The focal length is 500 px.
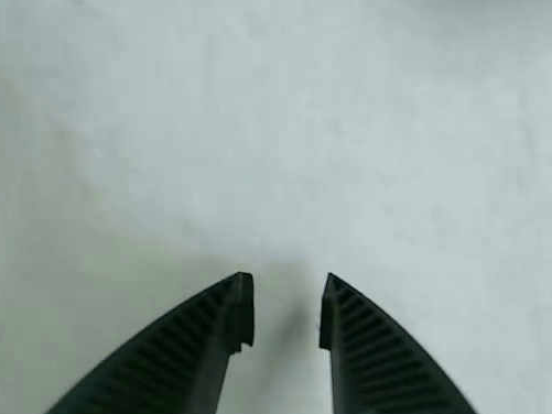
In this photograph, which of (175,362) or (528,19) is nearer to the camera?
(175,362)

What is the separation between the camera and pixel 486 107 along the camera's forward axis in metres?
0.134

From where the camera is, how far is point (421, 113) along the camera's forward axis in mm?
135

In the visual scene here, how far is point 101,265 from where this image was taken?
0.137 metres

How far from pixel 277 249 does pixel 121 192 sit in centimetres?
4.6

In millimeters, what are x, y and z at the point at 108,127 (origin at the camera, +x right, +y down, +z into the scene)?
(-47, -22, 140)

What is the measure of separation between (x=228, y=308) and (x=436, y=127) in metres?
0.074

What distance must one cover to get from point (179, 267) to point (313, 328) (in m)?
0.040

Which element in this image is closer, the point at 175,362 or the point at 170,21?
the point at 175,362

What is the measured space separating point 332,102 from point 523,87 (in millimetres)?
51

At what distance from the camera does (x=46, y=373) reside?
135 millimetres

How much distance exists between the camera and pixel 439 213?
0.133 metres

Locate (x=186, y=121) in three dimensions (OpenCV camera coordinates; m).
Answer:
(-0.025, -0.024, 0.139)

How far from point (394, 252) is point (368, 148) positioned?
29 millimetres

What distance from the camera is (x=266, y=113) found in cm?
13.8

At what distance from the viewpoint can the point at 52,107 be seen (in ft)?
0.463

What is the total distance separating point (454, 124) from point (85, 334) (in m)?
0.115

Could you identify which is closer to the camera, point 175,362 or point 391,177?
point 175,362

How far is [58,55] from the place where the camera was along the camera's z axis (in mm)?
142

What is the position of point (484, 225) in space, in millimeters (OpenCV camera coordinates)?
(55, 5, 132)

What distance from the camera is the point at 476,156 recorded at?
0.437 feet
